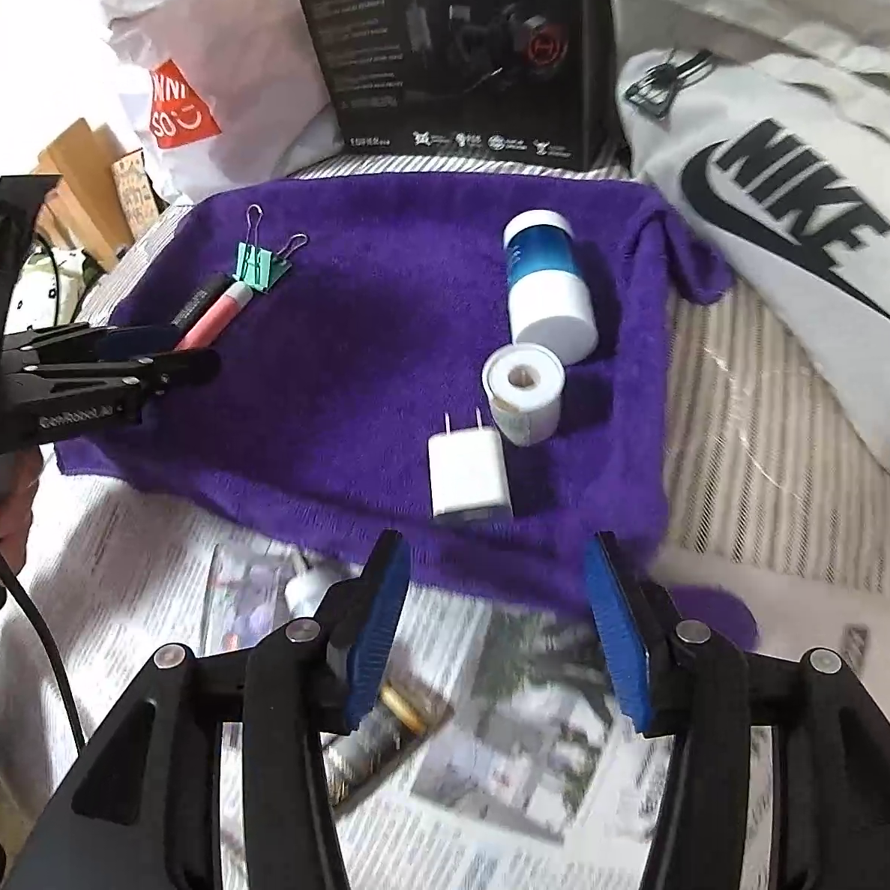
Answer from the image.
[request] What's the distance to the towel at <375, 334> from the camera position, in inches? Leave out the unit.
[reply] 9
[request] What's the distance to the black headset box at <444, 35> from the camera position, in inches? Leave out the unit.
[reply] 9
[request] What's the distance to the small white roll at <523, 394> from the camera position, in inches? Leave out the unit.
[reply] 6
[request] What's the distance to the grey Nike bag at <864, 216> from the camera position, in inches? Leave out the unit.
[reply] 5
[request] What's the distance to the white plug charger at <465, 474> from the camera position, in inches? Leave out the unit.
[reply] 6
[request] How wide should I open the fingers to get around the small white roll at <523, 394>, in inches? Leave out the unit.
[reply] 1
